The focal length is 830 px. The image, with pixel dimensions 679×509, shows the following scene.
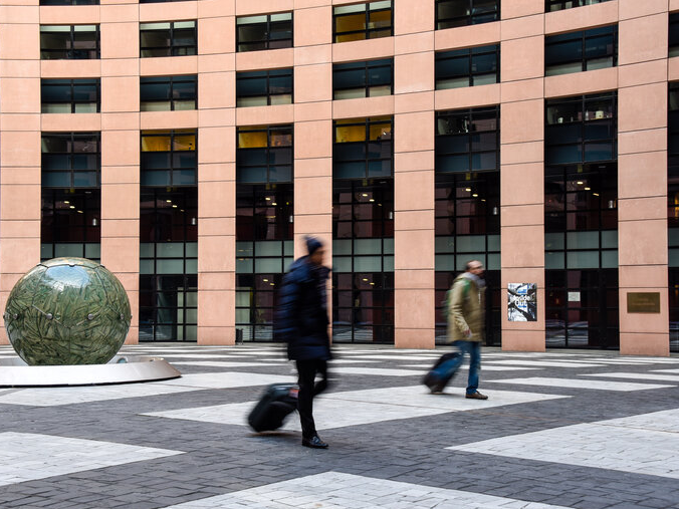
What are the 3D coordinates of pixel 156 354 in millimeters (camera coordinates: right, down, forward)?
(-5318, 2915, 24150)

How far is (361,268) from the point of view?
33.4m

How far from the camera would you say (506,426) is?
8986 millimetres

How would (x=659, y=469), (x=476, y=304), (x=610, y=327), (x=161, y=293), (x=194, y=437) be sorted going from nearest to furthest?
(x=659, y=469) → (x=194, y=437) → (x=476, y=304) → (x=610, y=327) → (x=161, y=293)

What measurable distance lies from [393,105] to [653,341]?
12.6 meters

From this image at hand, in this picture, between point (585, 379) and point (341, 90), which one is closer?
point (585, 379)

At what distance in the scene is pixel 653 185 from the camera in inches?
1031

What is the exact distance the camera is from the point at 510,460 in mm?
6975

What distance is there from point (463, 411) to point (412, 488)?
450 cm

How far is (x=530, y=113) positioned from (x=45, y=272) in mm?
19449

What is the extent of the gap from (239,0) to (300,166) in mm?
7408

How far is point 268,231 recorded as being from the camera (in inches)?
1372

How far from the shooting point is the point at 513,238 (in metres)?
28.9

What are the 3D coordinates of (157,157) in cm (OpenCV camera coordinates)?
(-747, -399, 3412)

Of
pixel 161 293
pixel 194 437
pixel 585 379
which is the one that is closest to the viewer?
pixel 194 437

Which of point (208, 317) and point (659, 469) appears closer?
point (659, 469)

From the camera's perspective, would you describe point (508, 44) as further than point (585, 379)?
Yes

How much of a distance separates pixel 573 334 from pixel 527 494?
25.1m

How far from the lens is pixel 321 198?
3184cm

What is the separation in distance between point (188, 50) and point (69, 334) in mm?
22881

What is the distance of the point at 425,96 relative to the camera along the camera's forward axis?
30.5 meters

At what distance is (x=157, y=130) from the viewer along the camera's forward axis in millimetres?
34027

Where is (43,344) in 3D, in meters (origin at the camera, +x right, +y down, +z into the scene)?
(-4.86, 1.49, 13.70)
